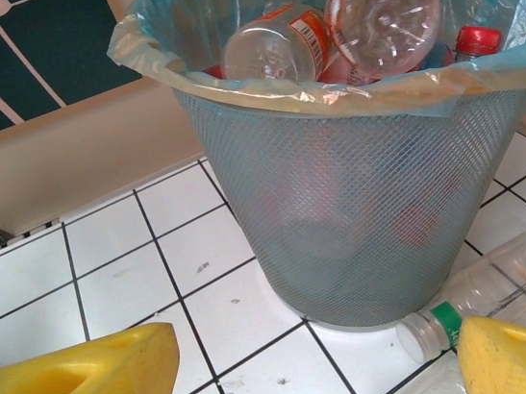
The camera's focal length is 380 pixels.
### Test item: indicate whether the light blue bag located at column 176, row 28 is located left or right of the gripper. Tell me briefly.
Easy: left.

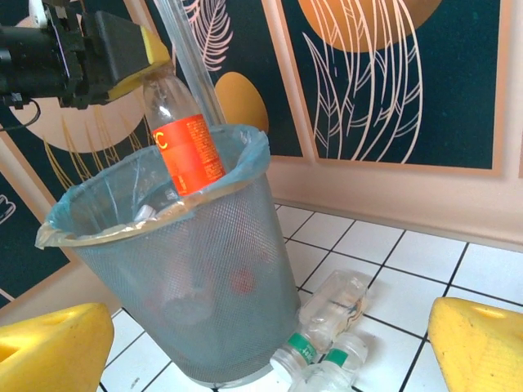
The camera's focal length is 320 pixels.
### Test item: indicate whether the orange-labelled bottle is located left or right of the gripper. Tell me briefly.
Easy: left.

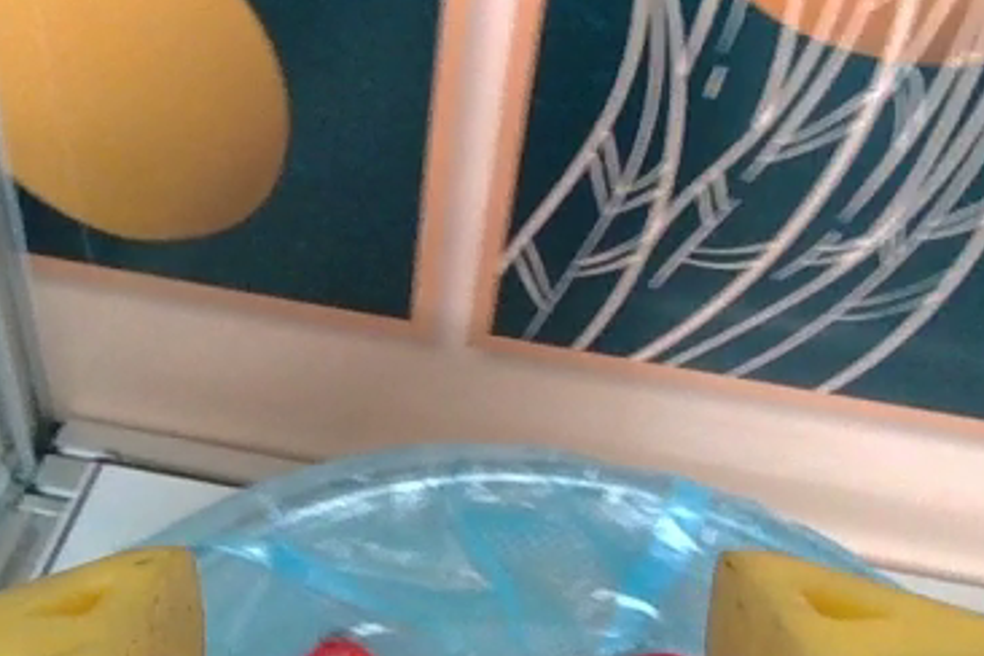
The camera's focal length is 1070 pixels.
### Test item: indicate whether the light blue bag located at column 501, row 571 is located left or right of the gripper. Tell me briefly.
Easy: right.

